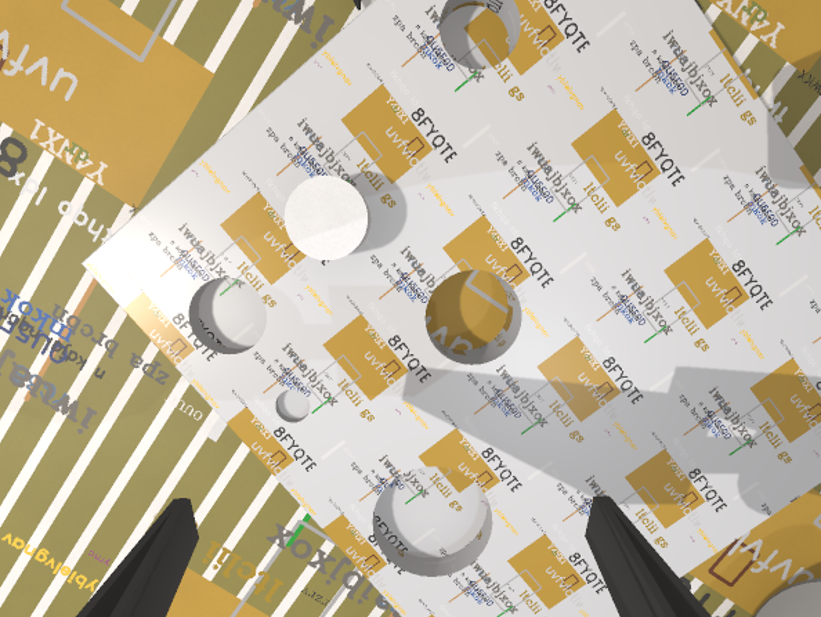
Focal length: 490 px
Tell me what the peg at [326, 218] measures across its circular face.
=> 0.9 in
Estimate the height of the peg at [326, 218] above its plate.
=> 0.7 in
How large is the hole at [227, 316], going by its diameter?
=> 1.0 in
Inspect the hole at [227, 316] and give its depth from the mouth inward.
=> 0.3 in
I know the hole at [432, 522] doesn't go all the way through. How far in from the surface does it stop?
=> 0.4 in
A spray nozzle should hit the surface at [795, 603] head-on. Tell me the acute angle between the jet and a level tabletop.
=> 0°
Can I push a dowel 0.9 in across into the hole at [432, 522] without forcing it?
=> yes
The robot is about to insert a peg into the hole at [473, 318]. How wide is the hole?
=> 1.2 in
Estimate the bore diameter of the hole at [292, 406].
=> 0.5 in
